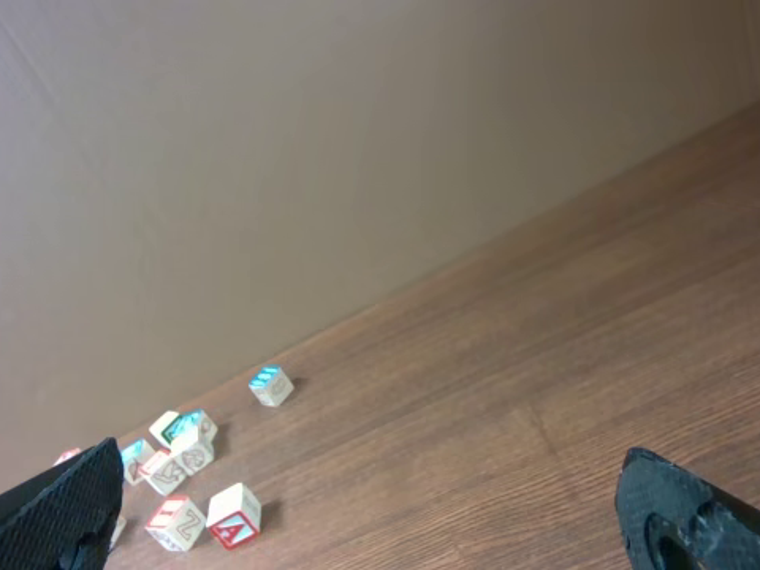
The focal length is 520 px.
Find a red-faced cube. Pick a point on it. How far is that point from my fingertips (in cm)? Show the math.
Where the fingertips would meet: at (369, 472), depth: about 9.5 cm
Red-faced cube: at (236, 512), depth: about 37.7 cm
Ahead = object depth - fingertip depth = 37.7 - 9.5 = 28.2 cm
Right of the fingertips: about -9.8 cm
Down from the fingertips: about 13.3 cm
Total distance = sqrt(ahead^2 + right^2 + down^2) = sqrt(28.2^2 + (-9.8)^2 + 13.3^2) = 32.7 cm
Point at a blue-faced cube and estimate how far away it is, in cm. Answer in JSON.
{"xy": [271, 387], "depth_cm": 54.0}
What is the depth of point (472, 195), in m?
0.61
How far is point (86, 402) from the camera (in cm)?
66.6
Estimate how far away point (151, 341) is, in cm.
64.1
